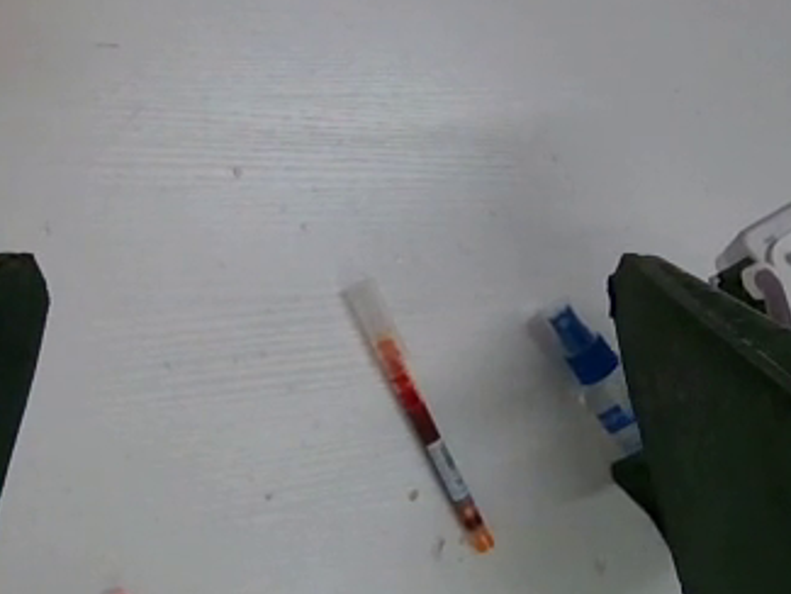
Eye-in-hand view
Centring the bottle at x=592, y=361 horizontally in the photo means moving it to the left.
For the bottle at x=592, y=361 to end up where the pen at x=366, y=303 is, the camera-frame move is 11.2 centimeters left, 3.1 centimeters up and 1.3 centimeters back.
